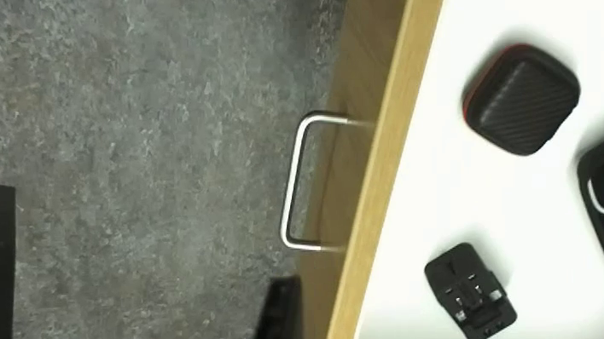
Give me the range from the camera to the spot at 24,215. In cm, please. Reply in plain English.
Its depth is about 128.5 cm.
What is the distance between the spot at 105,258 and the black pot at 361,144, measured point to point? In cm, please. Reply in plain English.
No black pot in view, so I can't say.
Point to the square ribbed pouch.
525,102
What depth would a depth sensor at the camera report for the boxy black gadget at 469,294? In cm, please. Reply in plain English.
Roughly 50.4 cm.
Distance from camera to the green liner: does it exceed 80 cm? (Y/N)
This image doesn't seem to have a green liner in it.
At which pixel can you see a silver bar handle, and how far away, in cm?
293,180, 43.9 cm
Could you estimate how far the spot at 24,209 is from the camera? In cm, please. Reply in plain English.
127.9 cm, roughly.
